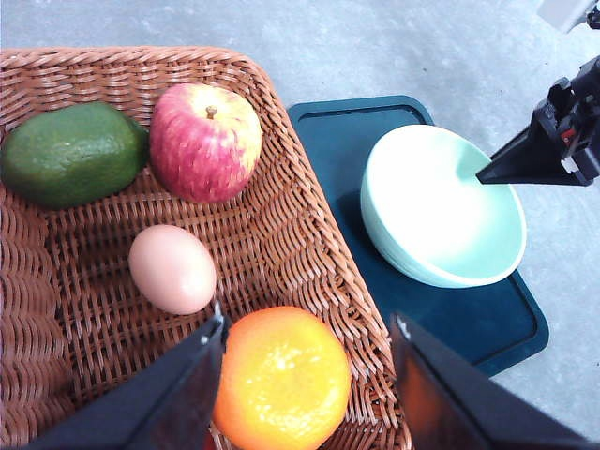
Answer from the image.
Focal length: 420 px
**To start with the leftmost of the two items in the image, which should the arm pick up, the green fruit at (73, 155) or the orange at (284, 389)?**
the green fruit

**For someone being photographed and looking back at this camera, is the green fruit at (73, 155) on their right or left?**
right

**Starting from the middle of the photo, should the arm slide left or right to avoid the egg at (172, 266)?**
right

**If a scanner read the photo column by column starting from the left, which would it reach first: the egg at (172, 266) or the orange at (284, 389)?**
the egg

